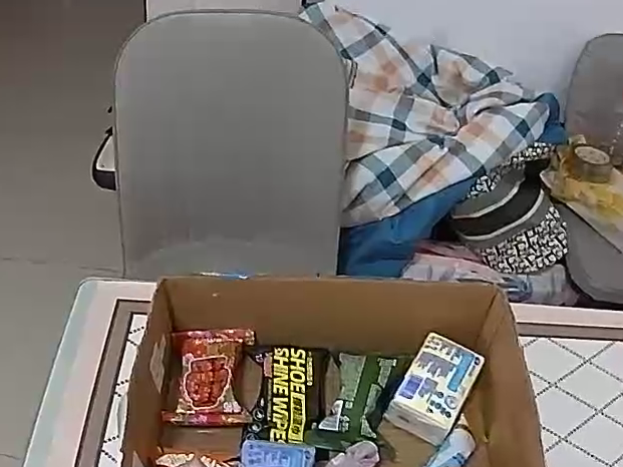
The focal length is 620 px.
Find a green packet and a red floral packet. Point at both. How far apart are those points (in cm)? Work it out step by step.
Green packet: pixel (362, 373), depth ≈ 59.3 cm
Red floral packet: pixel (212, 355), depth ≈ 62.1 cm
Gap across the image ≈ 15.0 cm
Depth gap = 62.1 − 59.3 = 2.8 cm
Straight-line distance = √(gap across the image² + depth gap²) = √(15.0² + 2.8²) = 15.3 cm
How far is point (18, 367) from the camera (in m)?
1.51
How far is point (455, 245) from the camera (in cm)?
130.4
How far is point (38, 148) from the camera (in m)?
2.09
